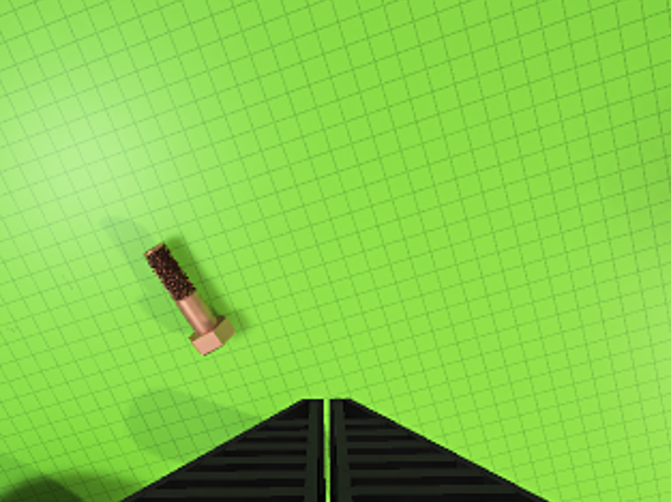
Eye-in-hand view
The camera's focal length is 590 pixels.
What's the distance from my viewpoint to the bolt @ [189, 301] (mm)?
I'd say 261 millimetres.
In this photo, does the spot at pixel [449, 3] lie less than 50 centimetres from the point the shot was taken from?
yes
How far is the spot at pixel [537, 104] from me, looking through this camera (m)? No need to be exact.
0.25 metres.
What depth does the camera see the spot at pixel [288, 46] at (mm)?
It's roughly 244 millimetres from the lens.
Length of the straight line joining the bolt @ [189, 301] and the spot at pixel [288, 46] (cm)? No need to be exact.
Estimated: 12 centimetres.
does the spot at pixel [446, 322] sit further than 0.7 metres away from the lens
no
